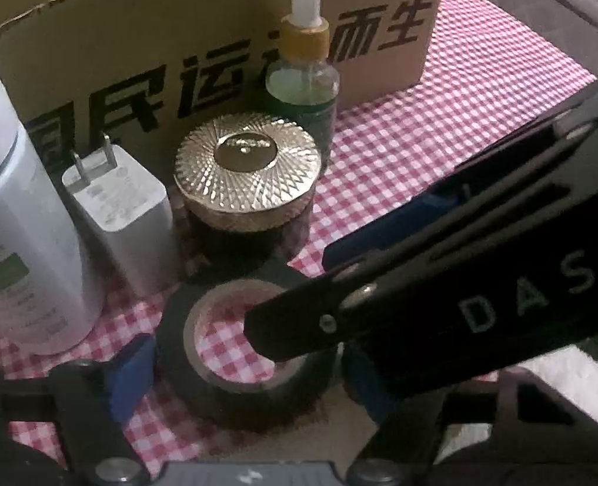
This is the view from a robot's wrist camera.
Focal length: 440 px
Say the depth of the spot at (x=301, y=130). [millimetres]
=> 175 millimetres
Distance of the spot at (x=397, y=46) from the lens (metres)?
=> 0.239 metres
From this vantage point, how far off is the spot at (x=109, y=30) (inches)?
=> 5.4 inches
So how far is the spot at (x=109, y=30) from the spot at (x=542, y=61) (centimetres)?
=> 36.2 centimetres
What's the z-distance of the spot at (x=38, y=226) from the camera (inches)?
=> 4.8 inches
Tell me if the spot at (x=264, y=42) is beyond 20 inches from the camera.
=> No
